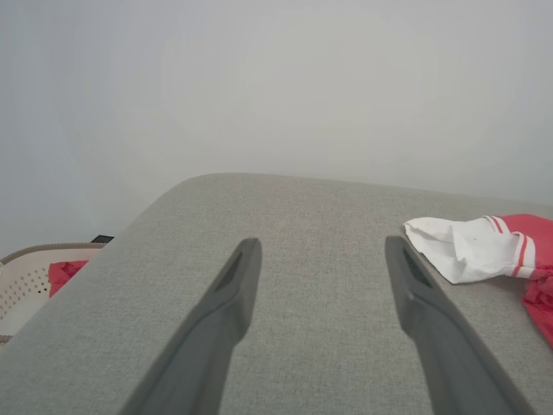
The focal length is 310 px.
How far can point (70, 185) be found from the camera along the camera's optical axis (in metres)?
0.86

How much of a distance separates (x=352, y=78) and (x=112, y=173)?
0.61 metres

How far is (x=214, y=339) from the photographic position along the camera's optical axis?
7.3 cm

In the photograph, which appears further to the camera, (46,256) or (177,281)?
(46,256)

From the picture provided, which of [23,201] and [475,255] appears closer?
[475,255]

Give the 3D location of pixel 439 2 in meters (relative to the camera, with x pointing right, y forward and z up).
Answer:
(0.275, 0.479, 0.352)

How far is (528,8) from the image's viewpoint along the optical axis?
0.45 m

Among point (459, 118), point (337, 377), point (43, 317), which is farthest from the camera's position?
point (459, 118)

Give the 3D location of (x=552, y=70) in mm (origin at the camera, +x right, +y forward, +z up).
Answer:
(513, 492, 256)

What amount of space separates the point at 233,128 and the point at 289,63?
183mm

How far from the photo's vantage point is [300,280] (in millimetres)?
307

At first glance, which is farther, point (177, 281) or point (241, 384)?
point (177, 281)

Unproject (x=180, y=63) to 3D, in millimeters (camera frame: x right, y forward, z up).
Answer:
(-187, 634, 282)

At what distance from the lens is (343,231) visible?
0.37 m

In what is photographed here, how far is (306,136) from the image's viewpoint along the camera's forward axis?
2.178 feet

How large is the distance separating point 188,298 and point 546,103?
705 millimetres

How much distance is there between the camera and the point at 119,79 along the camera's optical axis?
68.0 cm

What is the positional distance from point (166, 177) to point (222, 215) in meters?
0.42

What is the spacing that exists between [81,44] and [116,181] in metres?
0.31

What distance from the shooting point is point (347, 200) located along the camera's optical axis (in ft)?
1.43

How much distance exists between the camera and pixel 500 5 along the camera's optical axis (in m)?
0.46

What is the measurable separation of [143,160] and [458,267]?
2.327 ft

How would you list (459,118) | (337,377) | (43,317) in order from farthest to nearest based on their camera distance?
(459,118), (43,317), (337,377)
